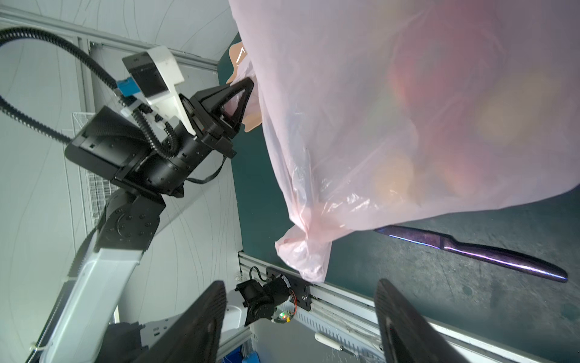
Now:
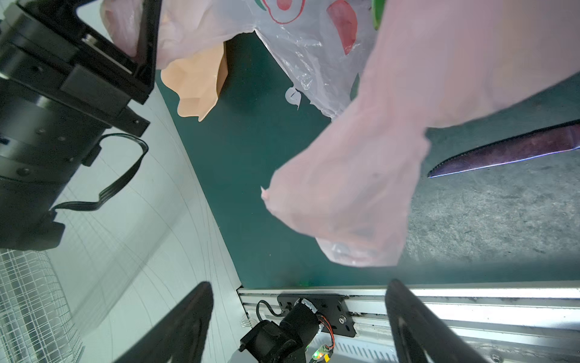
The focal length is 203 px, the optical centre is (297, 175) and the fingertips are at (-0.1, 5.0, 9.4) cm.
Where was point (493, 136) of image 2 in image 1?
[411, 225]
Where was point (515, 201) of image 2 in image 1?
[411, 264]
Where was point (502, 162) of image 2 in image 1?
[409, 239]
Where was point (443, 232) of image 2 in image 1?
[373, 265]
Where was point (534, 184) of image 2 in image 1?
[421, 259]
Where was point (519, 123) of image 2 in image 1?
[422, 223]
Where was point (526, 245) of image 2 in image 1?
[410, 289]
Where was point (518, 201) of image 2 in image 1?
[412, 264]
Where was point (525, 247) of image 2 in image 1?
[410, 291]
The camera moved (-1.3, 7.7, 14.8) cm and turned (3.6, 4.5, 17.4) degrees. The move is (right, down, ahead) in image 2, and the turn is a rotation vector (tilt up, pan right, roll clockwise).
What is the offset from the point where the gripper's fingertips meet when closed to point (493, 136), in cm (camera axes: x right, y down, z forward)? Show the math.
Match in image 1: (411, 225)
Lens distortion: small
With the camera's turn undone = (411, 225) rotated by (-3.6, -4.5, -17.4) degrees = (403, 203)
Parallax in x = 403 - 493 = -90 px
Pixels from centre = 403 - 297 = 106 px
Depth = (focal length × move right - pixels from centre × move ahead) / parallax = (203 × (-1.3) - 106 × 14.8) / (-90) = (-263.9 - 1568.8) / (-90) = -1832.7 / (-90) = 20.4 cm
Right of the camera ≈ 19.7 cm
Down from the camera ≈ -3.6 cm
Offset = (right, down, depth) - fingertips = (19.7, -3.6, 20.4) - (-0.1, 5.0, 9.4) = (19.8, -8.6, 11.0) cm
Between the fingers? no
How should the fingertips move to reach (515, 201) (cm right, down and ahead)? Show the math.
Match in image 1: (411, 264)
Lens distortion: small
With the camera's turn undone = (411, 264) rotated by (-3.6, -4.5, -17.4) degrees = (416, 240)
Parallax in x = 416 - 515 = -99 px
Pixels from centre = 416 - 297 = 119 px
Depth = (focal length × move right - pixels from centre × move ahead) / parallax = (203 × (-1.3) - 119 × 14.8) / (-99) = (-263.9 - 1761.2) / (-99) = -2025.1 / (-99) = 20.5 cm
Right of the camera = (x - centre x) × depth / focal length = (515 - 297) × 20.5 / 203 = 22.0 cm
Down from the camera = (y - centre y) × depth / focal length = (201 - 175) × 20.5 / 203 = 2.6 cm
Offset = (right, down, depth) - fingertips = (22.0, 2.6, 20.5) - (-0.1, 5.0, 9.4) = (22.1, -2.4, 11.1) cm
Between the fingers? no
